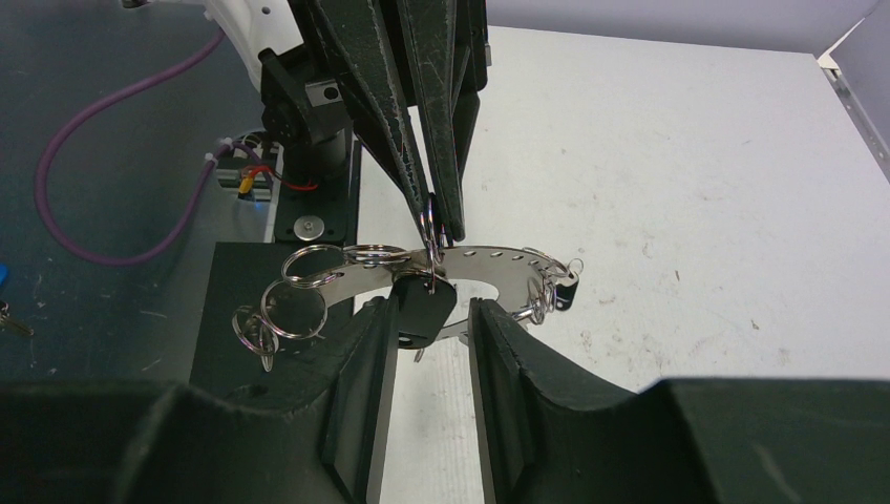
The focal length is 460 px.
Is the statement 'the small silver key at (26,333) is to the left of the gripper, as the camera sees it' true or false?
True.
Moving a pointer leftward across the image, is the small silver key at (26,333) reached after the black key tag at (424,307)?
Yes.
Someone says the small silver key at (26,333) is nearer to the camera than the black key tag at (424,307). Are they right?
No.
